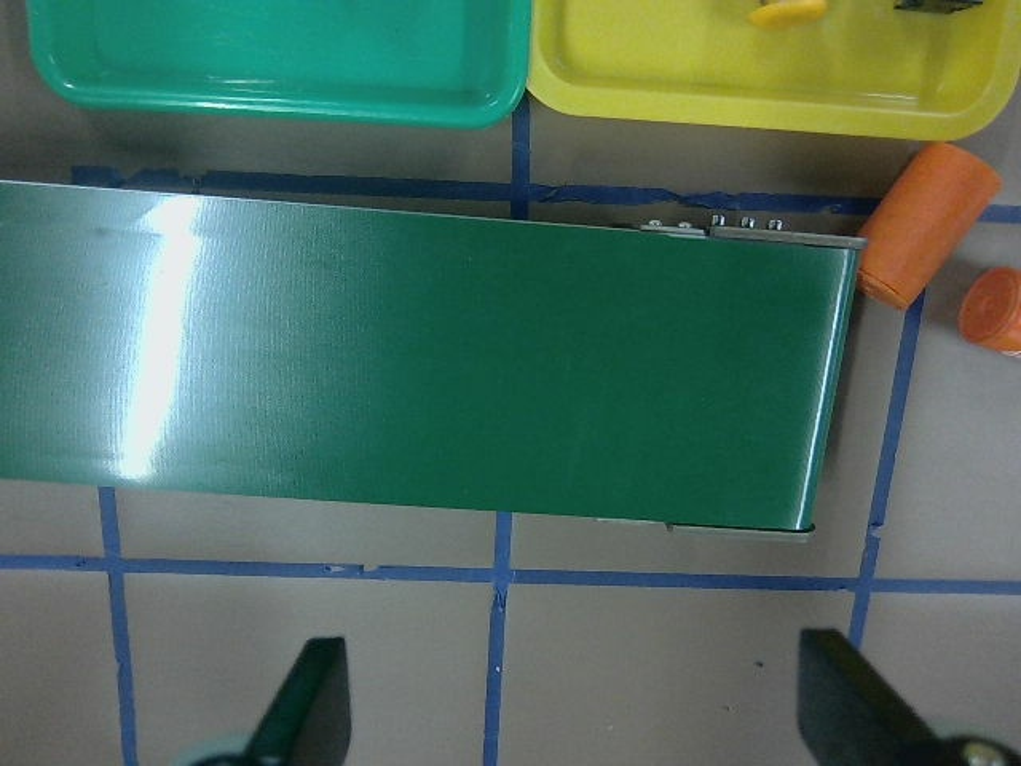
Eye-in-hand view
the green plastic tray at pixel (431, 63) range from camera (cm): 39
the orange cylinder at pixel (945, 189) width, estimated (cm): 5
